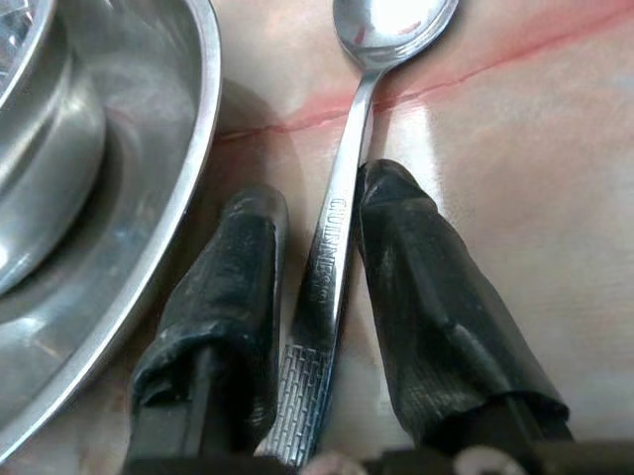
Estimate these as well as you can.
**Please tell me whether the surface at 406,413 or the surface at 525,19 is farther from the camera.
A) the surface at 406,413 B) the surface at 525,19**
B

**Which is farther away in this picture, the surface at 398,71 or the surface at 606,159?
A) the surface at 398,71 B) the surface at 606,159**
A

**Is the separation between the long polished steel spoon at 341,217 and the camera under 5 centimetres?
A) Yes B) No**
B

**Estimate how far from the lens the surface at 23,250 is.
A) 20.5 centimetres B) 69.3 centimetres C) 11.2 centimetres D) 37.7 centimetres**
C

**Please compare the surface at 573,428 and the surface at 411,50 and say which is nearer to the camera.
A) the surface at 573,428 B) the surface at 411,50**
A

**dist the surface at 606,159 to the surface at 525,19?
A) 8.1 centimetres B) 13.9 centimetres C) 4.7 centimetres D) 2.8 centimetres**
C

**Find the distance between the surface at 411,50 and the long polished steel spoon at 341,217.
A) 5.9 centimetres B) 11.1 centimetres**
A

**Could you work out the distance between the surface at 406,413 and the surface at 573,428?
A) 22.0 centimetres B) 11.7 centimetres C) 6.3 centimetres D) 3.3 centimetres**
D

